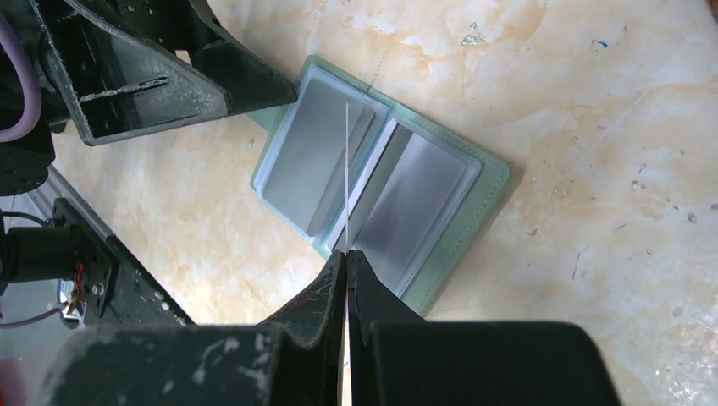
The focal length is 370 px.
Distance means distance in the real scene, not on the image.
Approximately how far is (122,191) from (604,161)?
0.45 meters

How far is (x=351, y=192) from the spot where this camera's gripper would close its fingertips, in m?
0.07

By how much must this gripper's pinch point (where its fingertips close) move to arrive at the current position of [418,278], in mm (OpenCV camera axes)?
(34, 17, 37)

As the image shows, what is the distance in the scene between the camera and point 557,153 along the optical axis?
162 millimetres

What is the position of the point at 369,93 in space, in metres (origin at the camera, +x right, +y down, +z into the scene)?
(0.006, -0.067, 0.218)

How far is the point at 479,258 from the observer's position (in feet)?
0.59

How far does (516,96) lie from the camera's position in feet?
0.56

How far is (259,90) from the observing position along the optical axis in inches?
9.41

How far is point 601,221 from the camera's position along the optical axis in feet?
0.50

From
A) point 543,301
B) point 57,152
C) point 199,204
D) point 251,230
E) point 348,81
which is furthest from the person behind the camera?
point 57,152

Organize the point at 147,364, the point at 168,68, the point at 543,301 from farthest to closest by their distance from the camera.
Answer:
1. the point at 168,68
2. the point at 543,301
3. the point at 147,364

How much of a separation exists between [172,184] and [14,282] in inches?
8.82

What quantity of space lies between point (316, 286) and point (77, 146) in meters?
0.54

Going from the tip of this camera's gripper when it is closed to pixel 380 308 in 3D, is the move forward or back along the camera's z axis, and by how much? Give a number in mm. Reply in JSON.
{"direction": "back", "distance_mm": 63}

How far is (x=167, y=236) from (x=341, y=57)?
24.1cm

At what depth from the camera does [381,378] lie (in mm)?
31

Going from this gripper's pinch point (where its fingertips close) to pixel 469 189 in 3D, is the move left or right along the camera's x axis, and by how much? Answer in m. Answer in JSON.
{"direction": "right", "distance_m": 0.054}

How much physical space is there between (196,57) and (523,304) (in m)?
0.25

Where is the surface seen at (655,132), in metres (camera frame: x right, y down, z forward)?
(0.116, -0.029, 0.142)

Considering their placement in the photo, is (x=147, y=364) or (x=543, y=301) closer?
(x=147, y=364)

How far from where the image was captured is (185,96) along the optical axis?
0.19 metres

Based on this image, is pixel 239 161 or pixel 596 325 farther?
pixel 239 161

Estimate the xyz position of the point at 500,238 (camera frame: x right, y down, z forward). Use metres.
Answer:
(0.067, 0.016, 0.174)

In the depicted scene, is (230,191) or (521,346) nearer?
(521,346)

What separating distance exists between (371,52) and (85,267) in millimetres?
422

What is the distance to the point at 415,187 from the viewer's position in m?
0.18

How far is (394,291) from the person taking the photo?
0.19 m
